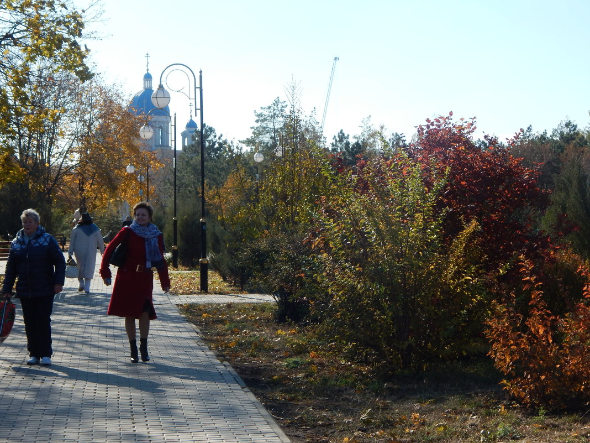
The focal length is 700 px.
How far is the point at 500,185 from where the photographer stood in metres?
9.86

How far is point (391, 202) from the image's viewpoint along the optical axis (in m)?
7.54

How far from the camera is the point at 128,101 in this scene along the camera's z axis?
136ft

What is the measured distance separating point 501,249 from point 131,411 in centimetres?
564

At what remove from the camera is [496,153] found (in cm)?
1027

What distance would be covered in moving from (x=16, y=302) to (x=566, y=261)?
1063 cm

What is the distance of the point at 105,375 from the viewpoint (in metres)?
7.27

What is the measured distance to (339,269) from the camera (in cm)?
757

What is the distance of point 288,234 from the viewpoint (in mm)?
11953

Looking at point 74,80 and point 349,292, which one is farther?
point 74,80

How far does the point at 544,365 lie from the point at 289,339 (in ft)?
15.0

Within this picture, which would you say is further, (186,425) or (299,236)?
(299,236)

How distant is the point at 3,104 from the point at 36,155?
17.8 m

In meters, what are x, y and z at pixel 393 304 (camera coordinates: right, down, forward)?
(1.03, 0.87, 7.35)

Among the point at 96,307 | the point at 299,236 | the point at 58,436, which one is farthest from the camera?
the point at 96,307

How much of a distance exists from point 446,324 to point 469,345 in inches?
14.9

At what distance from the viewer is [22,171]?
16.6 m

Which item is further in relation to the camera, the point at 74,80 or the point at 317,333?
the point at 74,80

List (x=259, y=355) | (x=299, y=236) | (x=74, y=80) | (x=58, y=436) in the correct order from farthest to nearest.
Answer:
(x=74, y=80)
(x=299, y=236)
(x=259, y=355)
(x=58, y=436)

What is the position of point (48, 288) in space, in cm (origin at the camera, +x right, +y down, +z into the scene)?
(-274, 74, 779)

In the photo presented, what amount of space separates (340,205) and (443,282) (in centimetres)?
143

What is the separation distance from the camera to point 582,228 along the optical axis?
51.4 ft

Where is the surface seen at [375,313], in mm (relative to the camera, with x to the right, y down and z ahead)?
(858, 972, 7418)
